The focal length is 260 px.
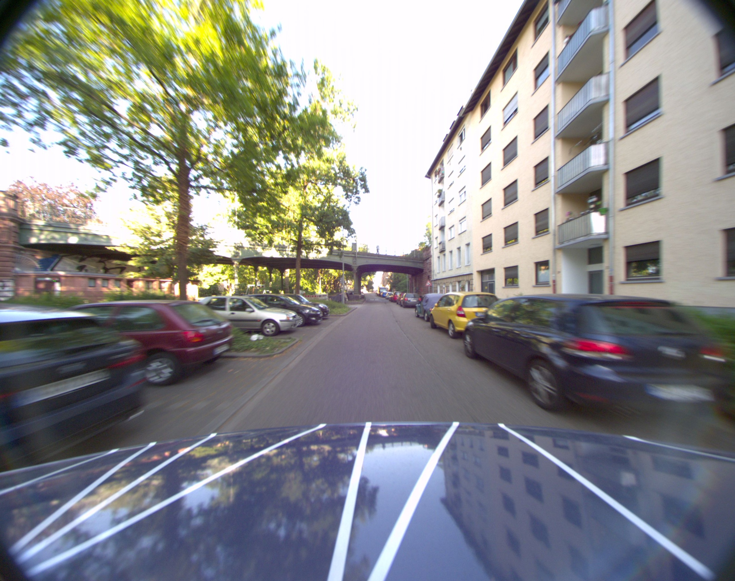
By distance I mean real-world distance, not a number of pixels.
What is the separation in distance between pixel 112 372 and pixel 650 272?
1550 cm

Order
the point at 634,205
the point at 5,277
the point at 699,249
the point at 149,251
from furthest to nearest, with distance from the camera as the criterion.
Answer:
1. the point at 5,277
2. the point at 149,251
3. the point at 634,205
4. the point at 699,249

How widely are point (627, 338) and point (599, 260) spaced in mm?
12939

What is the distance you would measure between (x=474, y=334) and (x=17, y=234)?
91.6 feet

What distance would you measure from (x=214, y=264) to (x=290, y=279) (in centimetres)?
2862

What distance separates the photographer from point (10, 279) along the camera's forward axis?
1627 cm

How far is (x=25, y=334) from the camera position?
2218mm

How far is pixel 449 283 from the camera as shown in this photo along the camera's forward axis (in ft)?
94.2

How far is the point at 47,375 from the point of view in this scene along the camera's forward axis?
2.03 metres

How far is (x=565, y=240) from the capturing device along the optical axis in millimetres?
12093

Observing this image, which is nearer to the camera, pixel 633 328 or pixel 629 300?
pixel 633 328

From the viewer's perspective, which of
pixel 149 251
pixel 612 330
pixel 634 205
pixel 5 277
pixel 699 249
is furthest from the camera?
pixel 5 277

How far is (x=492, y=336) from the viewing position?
4.60 metres

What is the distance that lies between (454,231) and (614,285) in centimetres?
1798

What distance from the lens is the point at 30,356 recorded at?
216cm

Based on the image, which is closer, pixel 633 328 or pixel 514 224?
pixel 633 328

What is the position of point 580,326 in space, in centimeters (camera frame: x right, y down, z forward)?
(238, 38, 291)

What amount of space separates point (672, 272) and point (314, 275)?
201 feet

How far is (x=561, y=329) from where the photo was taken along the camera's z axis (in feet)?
10.3

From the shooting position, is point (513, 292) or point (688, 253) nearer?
point (688, 253)

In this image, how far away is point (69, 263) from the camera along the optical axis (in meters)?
20.0

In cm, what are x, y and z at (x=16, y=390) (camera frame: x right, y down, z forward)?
(-251, 69, 184)

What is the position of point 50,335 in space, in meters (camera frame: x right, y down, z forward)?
(-2.81, 0.37, 2.28)
